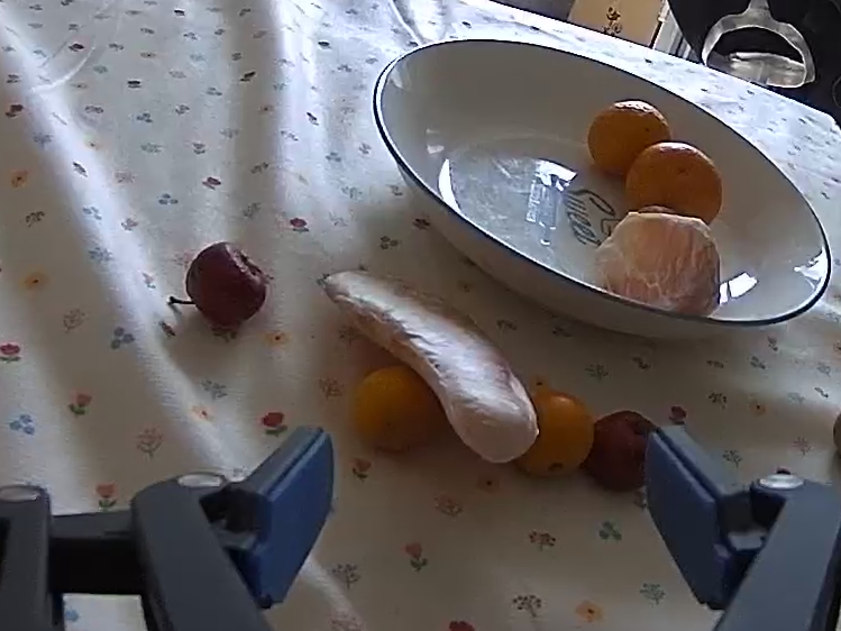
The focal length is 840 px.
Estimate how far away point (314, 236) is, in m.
0.301
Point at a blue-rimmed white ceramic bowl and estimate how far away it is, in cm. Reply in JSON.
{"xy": [459, 81], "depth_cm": 39.0}
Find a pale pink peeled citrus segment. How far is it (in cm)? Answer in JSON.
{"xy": [431, 350], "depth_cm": 23.2}
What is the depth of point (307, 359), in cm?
25.6
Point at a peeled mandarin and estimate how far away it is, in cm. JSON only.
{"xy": [658, 263], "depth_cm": 28.9}
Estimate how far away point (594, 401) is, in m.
0.283
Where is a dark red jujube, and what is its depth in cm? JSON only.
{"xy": [622, 448], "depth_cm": 25.0}
